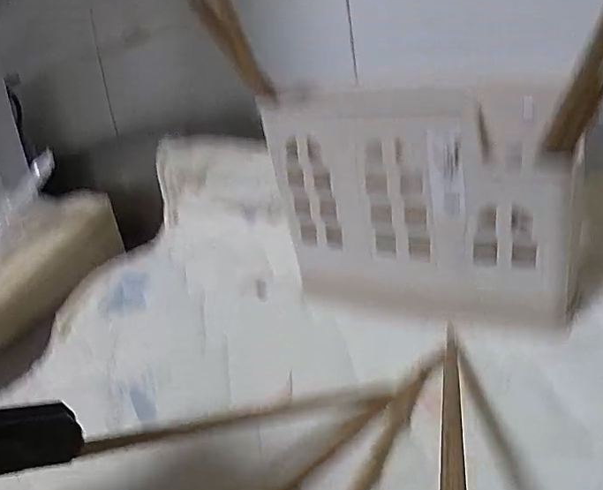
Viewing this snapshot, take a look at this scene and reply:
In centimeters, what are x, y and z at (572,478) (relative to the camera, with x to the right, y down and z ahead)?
(11.5, 9.8, 19.6)

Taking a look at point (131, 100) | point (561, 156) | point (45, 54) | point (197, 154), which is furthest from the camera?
point (45, 54)

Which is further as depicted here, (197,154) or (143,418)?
(197,154)

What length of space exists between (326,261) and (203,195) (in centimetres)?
20.4

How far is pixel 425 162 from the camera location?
286 millimetres

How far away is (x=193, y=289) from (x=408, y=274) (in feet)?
0.638

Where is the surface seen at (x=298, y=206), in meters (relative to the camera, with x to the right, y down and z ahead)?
(-0.002, -0.026, 0.362)

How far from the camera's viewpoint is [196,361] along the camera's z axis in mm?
354

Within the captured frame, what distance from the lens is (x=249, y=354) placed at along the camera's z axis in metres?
0.346

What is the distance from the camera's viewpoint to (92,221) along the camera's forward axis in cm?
57.4

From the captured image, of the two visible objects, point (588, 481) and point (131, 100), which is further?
point (131, 100)

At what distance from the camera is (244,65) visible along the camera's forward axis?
33.8 cm

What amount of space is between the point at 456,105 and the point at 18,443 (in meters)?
0.240

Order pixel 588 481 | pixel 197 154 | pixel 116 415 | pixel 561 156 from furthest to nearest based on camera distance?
pixel 197 154
pixel 116 415
pixel 561 156
pixel 588 481

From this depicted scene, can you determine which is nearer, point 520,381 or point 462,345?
point 520,381

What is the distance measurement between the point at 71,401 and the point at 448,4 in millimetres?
390

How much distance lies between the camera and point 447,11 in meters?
0.382

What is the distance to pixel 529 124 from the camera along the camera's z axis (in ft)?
0.985

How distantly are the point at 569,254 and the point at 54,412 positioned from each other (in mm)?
265

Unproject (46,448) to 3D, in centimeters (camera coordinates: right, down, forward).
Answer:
(-9.5, 6.3, 17.0)

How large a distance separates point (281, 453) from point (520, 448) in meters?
0.118

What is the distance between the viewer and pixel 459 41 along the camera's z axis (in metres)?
0.388

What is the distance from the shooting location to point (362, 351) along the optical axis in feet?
1.044
